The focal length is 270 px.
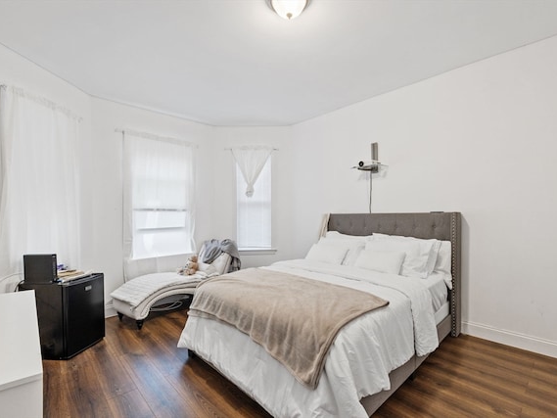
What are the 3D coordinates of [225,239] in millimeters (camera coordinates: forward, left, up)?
(4643, 882, -510)

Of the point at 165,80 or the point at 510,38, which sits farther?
the point at 165,80

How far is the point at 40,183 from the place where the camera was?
2.85 meters

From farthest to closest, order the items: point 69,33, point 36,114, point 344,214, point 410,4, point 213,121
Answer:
point 213,121 → point 344,214 → point 36,114 → point 69,33 → point 410,4

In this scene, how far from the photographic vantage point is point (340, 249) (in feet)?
10.7

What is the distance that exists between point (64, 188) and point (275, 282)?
2600 mm

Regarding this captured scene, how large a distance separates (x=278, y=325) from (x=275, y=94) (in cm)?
286

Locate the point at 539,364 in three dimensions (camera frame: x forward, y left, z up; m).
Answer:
(2.25, -2.20, -1.31)

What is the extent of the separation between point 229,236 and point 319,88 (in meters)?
2.75

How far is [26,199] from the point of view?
2.72m

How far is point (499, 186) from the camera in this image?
2.65 meters

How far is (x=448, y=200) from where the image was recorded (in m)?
2.99

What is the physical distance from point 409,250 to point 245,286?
66.5 inches

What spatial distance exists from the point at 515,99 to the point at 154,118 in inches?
174

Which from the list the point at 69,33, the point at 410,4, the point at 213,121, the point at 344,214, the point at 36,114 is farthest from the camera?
the point at 213,121

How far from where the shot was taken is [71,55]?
269cm

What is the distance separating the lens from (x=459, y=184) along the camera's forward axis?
9.56 ft

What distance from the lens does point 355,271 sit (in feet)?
8.95

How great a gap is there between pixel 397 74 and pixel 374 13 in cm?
112

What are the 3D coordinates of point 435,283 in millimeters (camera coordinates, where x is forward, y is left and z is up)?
(2497, -1450, -688)

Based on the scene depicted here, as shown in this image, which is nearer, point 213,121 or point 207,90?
point 207,90

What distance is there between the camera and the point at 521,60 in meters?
2.52
